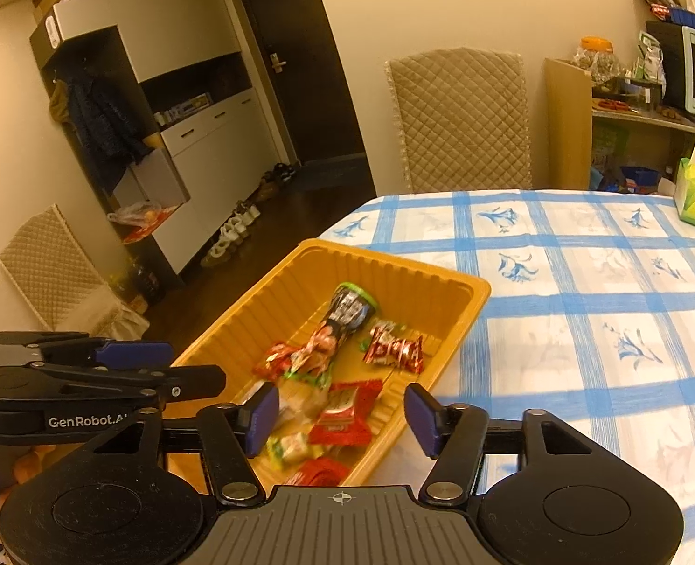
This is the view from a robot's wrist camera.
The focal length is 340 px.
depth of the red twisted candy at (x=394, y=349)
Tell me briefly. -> Estimated at 29.9 centimeters.
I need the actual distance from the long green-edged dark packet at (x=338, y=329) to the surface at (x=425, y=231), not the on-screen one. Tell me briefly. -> About 21.8 centimeters apart.
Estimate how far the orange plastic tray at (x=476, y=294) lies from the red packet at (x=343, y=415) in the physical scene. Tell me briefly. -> I get 13.8 centimeters.
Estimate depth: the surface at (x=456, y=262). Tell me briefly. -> The surface at (x=456, y=262) sits about 39.5 centimeters away.
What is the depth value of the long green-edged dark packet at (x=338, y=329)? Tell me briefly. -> Estimated at 31.3 centimeters.
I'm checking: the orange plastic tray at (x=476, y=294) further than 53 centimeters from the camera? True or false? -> False.
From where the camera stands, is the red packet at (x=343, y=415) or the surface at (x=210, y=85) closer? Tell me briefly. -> The red packet at (x=343, y=415), I think.
